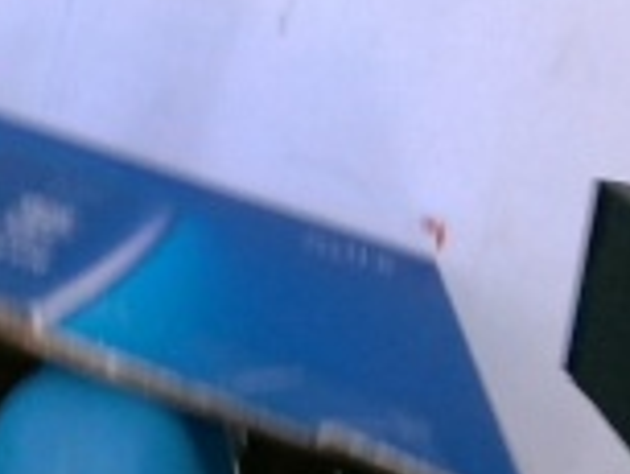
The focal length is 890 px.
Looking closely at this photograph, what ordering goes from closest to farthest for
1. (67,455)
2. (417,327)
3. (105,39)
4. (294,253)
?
1. (67,455)
2. (417,327)
3. (294,253)
4. (105,39)

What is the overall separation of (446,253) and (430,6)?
0.291 feet

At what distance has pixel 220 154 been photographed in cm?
32.7

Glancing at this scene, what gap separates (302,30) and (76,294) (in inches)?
6.30

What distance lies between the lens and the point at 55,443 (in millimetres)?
173

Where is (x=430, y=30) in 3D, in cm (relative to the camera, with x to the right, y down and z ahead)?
(3.8, -7.1, 31.6)

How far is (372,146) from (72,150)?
0.352ft

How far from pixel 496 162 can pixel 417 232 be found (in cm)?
3.7

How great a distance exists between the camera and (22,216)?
0.725 ft

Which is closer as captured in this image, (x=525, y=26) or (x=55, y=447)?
(x=55, y=447)

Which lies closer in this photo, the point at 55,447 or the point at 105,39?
the point at 55,447

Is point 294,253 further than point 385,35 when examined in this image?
No

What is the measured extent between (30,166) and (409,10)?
14.0 centimetres

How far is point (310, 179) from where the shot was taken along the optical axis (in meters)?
0.330

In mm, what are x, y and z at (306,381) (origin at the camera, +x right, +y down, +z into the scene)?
(-2, 30, 192)

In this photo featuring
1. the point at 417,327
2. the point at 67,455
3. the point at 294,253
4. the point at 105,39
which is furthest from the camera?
the point at 105,39

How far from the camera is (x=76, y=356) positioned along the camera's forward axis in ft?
0.555

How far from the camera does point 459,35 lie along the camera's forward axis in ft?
1.039

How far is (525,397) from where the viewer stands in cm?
35.5

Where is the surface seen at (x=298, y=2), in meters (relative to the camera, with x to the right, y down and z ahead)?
(-0.006, -0.082, 0.312)

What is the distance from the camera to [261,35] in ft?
1.033

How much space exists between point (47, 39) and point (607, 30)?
0.194m

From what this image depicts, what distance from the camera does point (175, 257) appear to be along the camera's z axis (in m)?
0.235
